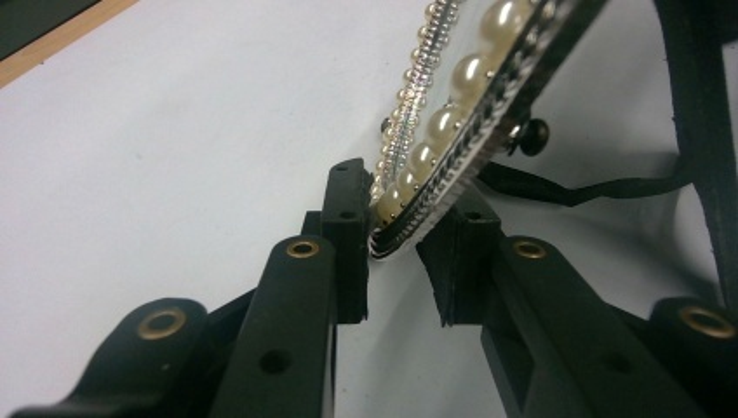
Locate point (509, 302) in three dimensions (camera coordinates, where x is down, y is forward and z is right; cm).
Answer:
(1.8, 7.2, 2.7)

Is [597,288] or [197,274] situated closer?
[597,288]

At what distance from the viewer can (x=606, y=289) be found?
0.12 meters

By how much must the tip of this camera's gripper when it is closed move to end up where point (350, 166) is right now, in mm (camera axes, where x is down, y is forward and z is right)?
(-8, 8, -10)

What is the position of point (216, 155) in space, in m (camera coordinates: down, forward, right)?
(-0.026, 0.183, -0.074)

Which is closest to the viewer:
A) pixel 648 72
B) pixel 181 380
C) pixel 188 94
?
pixel 181 380

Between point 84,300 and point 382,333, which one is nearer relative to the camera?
point 382,333

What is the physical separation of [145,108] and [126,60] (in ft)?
0.21

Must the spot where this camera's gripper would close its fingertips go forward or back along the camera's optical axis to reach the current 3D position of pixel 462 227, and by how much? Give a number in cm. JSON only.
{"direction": "back", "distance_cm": 2.7}

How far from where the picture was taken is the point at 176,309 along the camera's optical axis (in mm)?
64

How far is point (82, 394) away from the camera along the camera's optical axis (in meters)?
0.05

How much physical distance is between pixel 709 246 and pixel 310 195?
14.4cm

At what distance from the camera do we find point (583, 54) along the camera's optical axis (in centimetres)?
18.9

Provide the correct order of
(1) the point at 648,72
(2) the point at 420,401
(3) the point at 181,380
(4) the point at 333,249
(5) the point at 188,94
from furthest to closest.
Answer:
(5) the point at 188,94
(1) the point at 648,72
(2) the point at 420,401
(4) the point at 333,249
(3) the point at 181,380

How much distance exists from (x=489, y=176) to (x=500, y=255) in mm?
78

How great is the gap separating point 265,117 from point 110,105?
4.07 inches

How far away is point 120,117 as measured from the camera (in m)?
0.21

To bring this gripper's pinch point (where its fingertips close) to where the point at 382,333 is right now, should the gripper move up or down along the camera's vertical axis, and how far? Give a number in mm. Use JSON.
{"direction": "down", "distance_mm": 45}

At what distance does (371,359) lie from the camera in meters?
0.12

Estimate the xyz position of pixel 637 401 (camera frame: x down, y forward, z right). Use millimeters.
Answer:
(24, 47, 33)

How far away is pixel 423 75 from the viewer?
0.372ft

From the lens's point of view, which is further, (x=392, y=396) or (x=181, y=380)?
(x=392, y=396)

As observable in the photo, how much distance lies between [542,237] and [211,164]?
148 mm

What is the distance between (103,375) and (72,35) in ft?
1.16

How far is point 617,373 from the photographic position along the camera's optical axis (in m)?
0.05

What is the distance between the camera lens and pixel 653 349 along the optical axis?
0.06 m

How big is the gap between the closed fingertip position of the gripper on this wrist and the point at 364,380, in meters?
0.06
